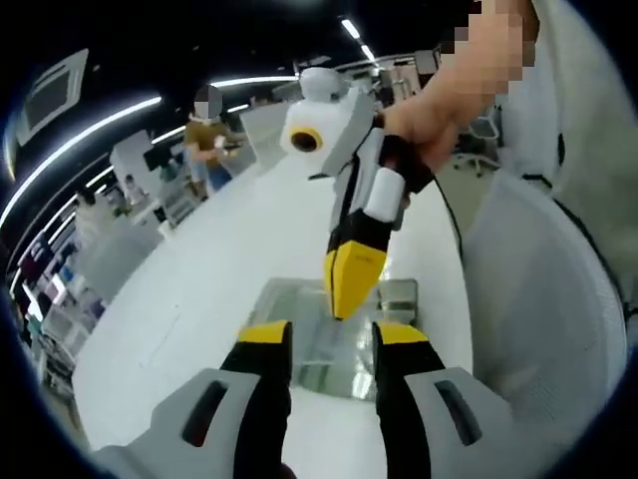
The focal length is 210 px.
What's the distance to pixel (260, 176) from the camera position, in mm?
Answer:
Roughly 1102 mm.
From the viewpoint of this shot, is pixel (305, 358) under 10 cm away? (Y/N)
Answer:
N
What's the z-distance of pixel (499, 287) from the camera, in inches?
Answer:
Estimated at 8.7 in.
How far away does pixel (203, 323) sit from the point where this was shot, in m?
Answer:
0.348 m from the camera.
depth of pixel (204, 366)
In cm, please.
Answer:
It's 26.4 cm away.
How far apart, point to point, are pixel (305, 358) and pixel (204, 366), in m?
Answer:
I'd say 0.201 m.
